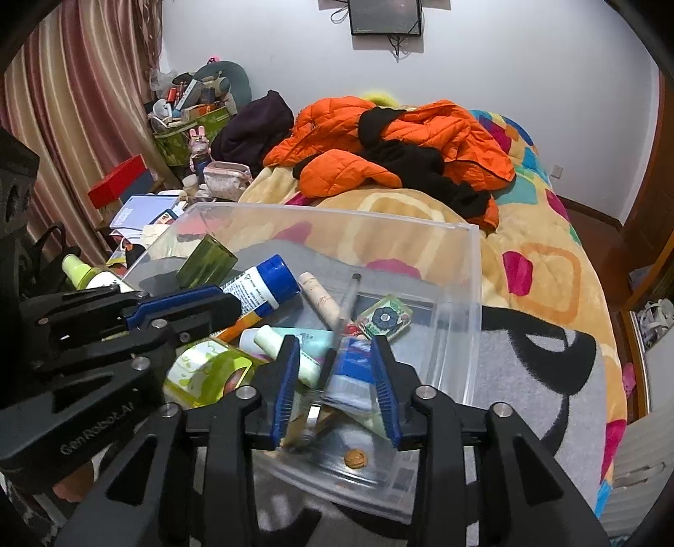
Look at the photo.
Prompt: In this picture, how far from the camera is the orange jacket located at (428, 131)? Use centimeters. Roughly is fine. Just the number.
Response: 51

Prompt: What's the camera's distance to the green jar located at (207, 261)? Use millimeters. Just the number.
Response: 218

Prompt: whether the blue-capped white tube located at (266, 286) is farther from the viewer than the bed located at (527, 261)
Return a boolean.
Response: false

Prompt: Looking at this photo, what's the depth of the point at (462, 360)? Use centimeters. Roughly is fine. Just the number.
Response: 10

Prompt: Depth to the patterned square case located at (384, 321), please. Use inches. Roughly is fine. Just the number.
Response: 7

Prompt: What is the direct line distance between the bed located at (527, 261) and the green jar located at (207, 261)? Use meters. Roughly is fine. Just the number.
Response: 0.53

